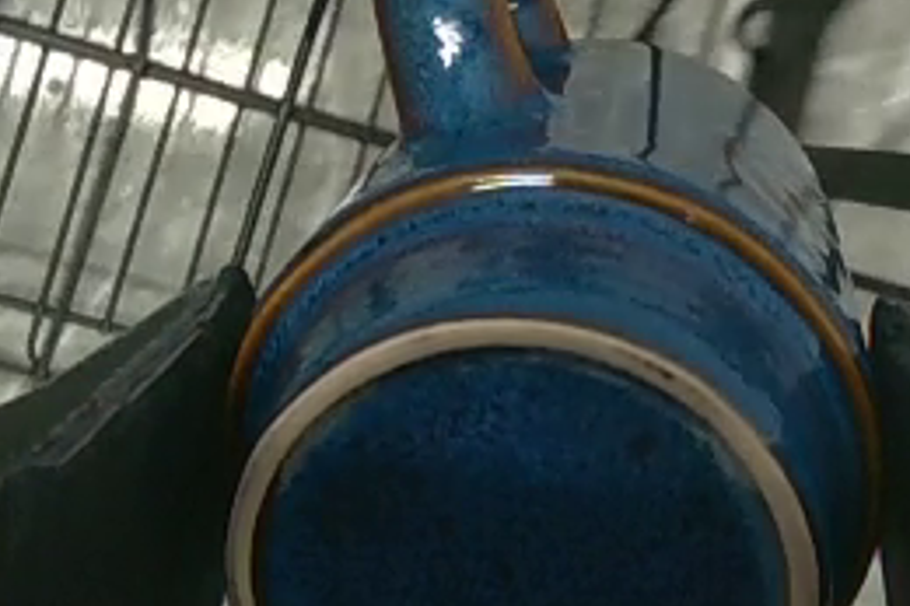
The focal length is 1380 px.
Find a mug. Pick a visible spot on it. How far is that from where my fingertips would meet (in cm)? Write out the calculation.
Where the fingertips would meet: at (570, 322), depth: about 14.9 cm
Mug: at (554, 509), depth: about 11.5 cm
Ahead = object depth - fingertip depth = 11.5 - 14.9 = -3.4 cm
Right of the fingertips: about 0.0 cm
Down from the fingertips: about 1.2 cm
Total distance = sqrt(ahead^2 + right^2 + down^2) = sqrt((-3.4)^2 + 0.0^2 + 1.2^2) = 3.6 cm
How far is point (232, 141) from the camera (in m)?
0.395
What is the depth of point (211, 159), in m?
0.393
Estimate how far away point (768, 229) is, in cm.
12.9
